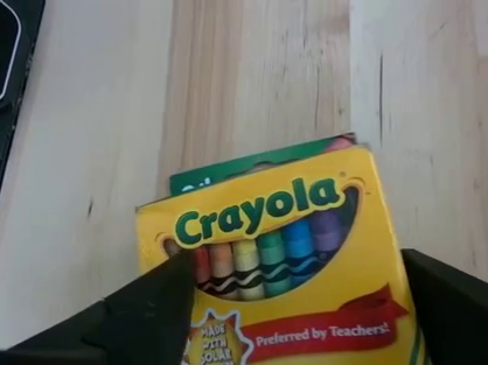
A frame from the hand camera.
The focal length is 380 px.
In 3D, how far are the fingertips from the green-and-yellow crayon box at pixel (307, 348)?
approximately 0.025 m

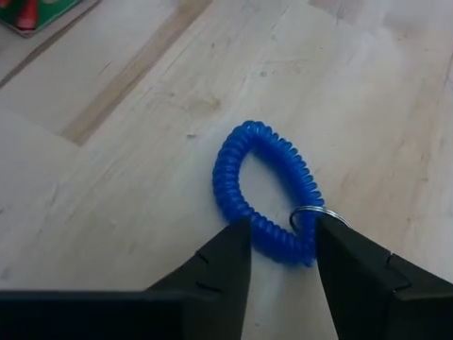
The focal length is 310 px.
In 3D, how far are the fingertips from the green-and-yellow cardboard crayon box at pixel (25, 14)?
approximately 0.149 m

